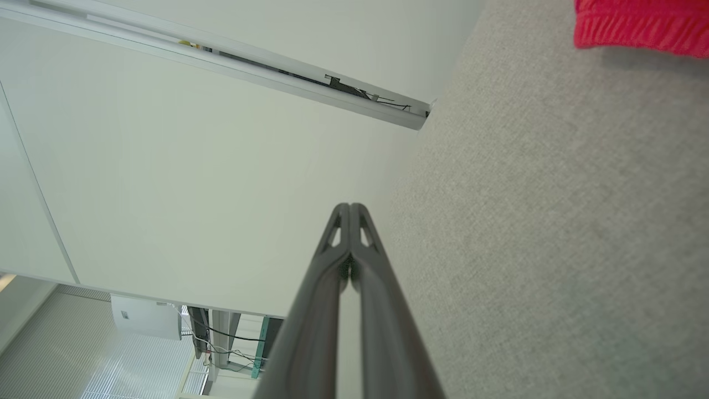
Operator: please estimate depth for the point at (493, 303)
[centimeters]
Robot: 16.8 centimeters
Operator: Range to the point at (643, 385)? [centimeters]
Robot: 9.3 centimeters
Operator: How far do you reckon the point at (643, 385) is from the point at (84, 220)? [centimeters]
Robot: 122.2 centimeters
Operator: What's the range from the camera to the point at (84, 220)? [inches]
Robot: 32.6 inches
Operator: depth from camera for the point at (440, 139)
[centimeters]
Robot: 30.2 centimeters
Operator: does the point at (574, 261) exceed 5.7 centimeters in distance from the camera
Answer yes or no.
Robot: yes
